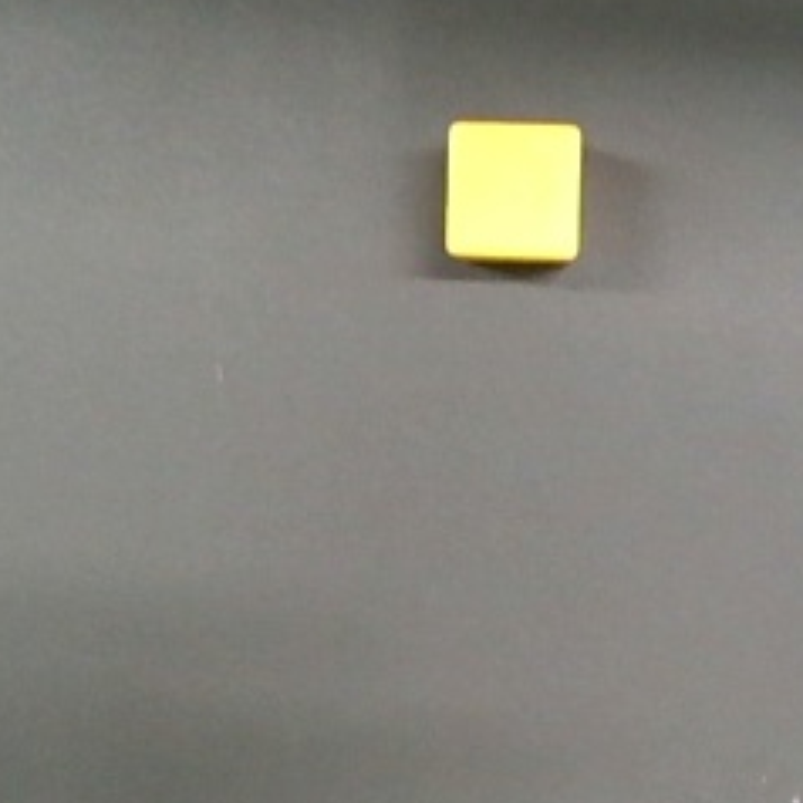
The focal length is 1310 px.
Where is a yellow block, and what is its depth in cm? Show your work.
Location: (511, 170)
Opposite edges: (511, 260), (516, 121)
Size in the image = √((516 - 511)² + (260 - 121)²) = 139 px
True size ≈ 5.2 cm
Depth = focal length × true size / size in the image = 1310 × 5.2 / 139 = 49.0 cm
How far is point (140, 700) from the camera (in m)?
0.56
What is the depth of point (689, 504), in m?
0.55
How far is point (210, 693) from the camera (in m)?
0.56
